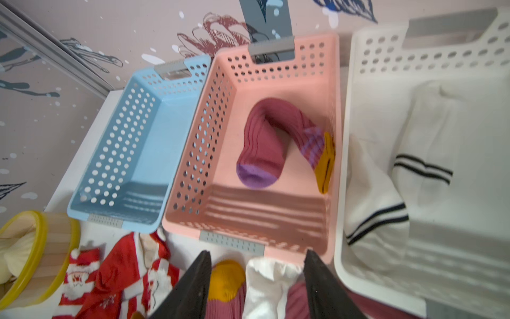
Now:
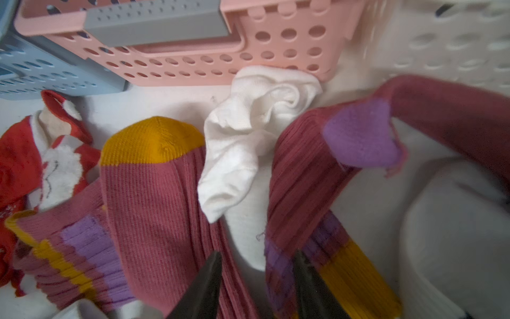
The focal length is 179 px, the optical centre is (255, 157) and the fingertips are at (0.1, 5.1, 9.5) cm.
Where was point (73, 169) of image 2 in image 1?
[167, 289]
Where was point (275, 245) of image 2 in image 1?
out of view
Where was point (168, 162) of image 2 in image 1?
[227, 301]
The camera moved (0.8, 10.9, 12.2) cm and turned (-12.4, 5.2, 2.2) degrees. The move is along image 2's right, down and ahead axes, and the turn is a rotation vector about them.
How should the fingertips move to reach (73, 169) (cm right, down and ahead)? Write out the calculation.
Same point in image 1: (167, 289)
Lens distortion: small
With the camera's turn undone = (167, 289) rotated by (12.4, -5.2, -2.2) degrees = (163, 244)
Disparity in x = 163 - 73 = 90 px
Pixels from centre = 163 - 255 = -92 px
Depth = (focal length × move right - pixels from centre × move ahead) / disparity = (179 × 0.8 - (-92) × 12.2) / 90 = (143.2 - (-1122.4)) / 90 = 1265.6 / 90 = 14.1 cm
Right of the camera = (x - centre x) × depth / focal length = (73 - 255) × 14.1 / 179 = -14.3 cm
Down from the camera = (y - centre y) × depth / focal length = (169 - 157) × 14.1 / 179 = 0.9 cm
From the fingertips = (right, down, depth) - fingertips = (-14.3, 0.9, 14.1) - (0.1, 5.1, 9.5) = (-14.4, -4.2, 4.6) cm
Would the fingertips close on that exact spot? no
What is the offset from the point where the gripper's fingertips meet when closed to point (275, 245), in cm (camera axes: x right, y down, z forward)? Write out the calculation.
Same point in image 1: out of view, so can't triangulate
Estimated depth ≈ 10.2 cm
Right of the camera ≈ 1.1 cm
Down from the camera ≈ 4.7 cm
From the fingertips = (right, down, depth) - fingertips = (1.1, 4.7, 10.2) - (0.1, 5.1, 9.5) = (1.0, -0.4, 0.7) cm
Would the fingertips close on that exact spot? maybe
